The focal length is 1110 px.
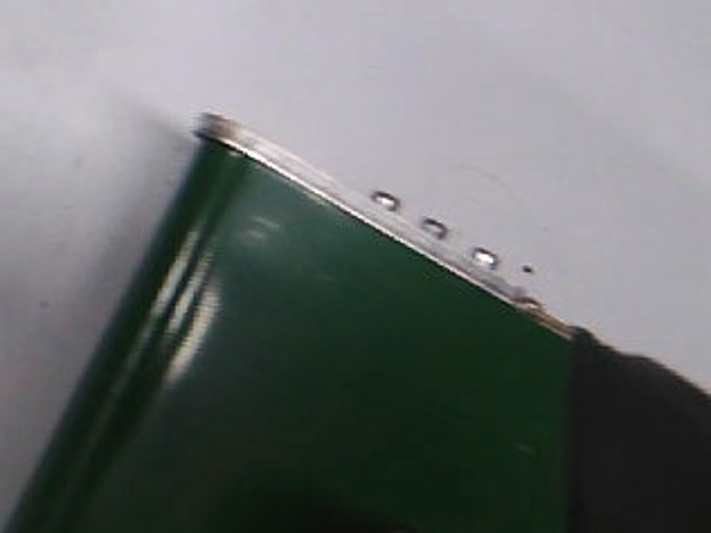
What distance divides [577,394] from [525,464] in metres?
0.155

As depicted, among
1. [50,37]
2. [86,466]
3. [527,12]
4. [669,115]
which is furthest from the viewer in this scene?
[669,115]

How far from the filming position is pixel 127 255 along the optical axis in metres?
0.297

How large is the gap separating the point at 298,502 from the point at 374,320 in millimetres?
43

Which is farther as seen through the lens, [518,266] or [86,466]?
[518,266]

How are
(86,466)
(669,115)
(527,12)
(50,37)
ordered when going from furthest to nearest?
(669,115), (527,12), (50,37), (86,466)

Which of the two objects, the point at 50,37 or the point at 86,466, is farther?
the point at 50,37

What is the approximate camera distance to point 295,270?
24.4cm

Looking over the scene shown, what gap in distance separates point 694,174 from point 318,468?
7.12 inches

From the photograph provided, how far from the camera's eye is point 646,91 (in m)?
0.359

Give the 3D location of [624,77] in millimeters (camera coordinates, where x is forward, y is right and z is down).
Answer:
(355, 84, -60)

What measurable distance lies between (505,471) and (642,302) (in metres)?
0.116

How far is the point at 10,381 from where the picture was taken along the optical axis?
0.288m

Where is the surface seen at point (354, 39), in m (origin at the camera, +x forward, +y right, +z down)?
(0.319, 0.000, -0.066)

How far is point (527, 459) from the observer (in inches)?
10.65

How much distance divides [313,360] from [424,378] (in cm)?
2.7

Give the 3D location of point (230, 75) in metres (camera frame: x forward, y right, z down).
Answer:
(0.305, -0.035, -0.053)

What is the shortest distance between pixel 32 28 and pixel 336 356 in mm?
121

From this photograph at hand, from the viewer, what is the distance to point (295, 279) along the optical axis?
0.802ft

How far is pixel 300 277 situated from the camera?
9.64 inches

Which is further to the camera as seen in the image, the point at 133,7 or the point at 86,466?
the point at 133,7

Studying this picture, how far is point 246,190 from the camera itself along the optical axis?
239mm

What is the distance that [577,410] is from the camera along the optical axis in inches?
4.74
